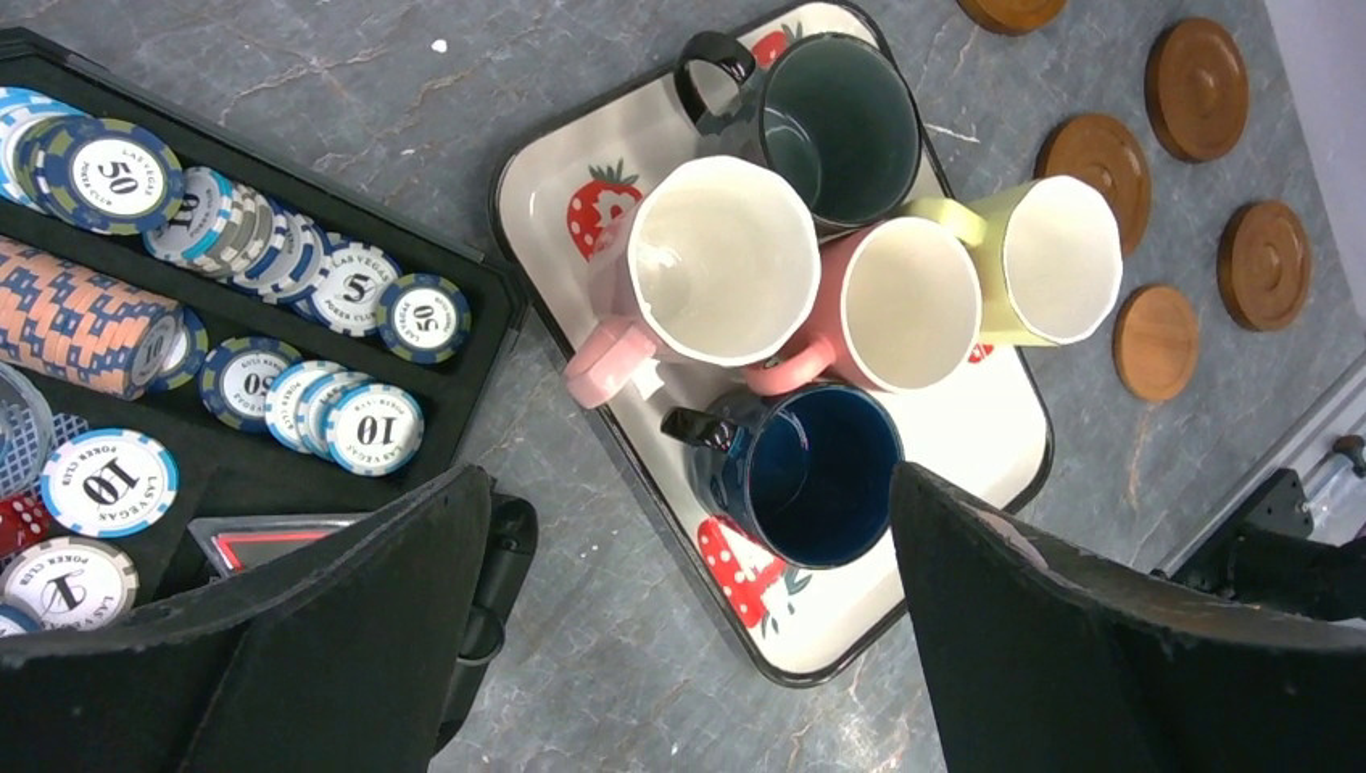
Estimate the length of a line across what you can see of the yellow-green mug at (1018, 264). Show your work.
Real size ≈ 7.7 cm
Edge pixels: (1006, 191), (1032, 345)
Size in pixels = √((1032 − 1006)² + (345 − 191)²) = 156 px
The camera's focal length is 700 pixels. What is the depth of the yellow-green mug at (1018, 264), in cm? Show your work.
Distance = focal length × real size / size in pixels = 700 × 7.7 / 156 = 34.6 cm
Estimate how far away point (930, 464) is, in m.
0.460
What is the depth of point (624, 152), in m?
0.373
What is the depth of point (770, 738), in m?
0.427
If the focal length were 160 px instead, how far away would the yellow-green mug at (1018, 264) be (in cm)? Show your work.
Distance = focal length × real size / size in pixels = 160 × 7.7 / 156 = 7.9 cm
